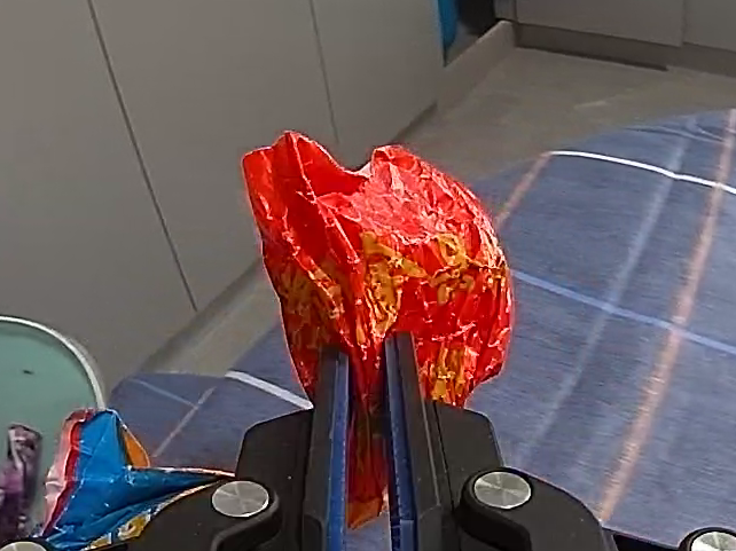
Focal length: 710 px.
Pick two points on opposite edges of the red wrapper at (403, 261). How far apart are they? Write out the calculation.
True span ≈ 4.2 cm
Edge pixels: (276, 290), (498, 241)
Span in pixels = √((498 − 276)² + (290 − 241)²) = 227 px
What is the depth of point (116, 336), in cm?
94.1
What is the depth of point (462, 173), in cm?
142.6
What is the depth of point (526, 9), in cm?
182.2
